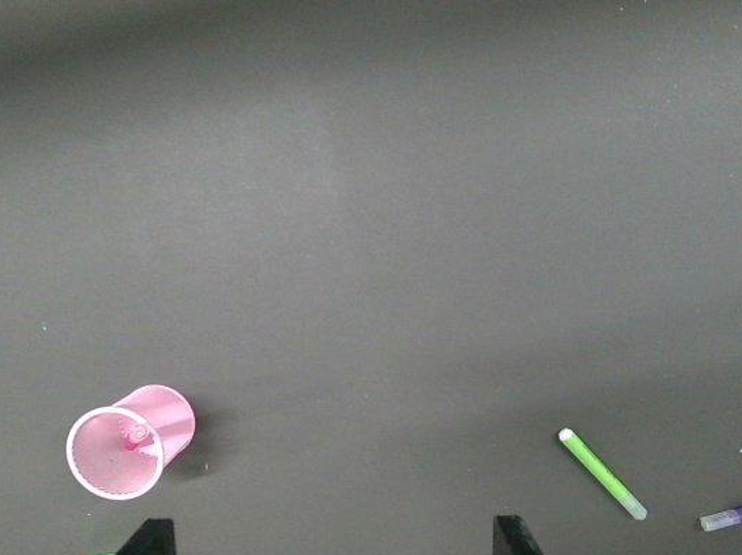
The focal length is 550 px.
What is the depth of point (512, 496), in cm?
59.7
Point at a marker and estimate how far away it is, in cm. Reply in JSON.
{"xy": [571, 441], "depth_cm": 57.1}
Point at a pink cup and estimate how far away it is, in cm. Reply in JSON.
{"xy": [122, 444], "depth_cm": 57.2}
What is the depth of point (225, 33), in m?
0.518
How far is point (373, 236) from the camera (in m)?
0.550
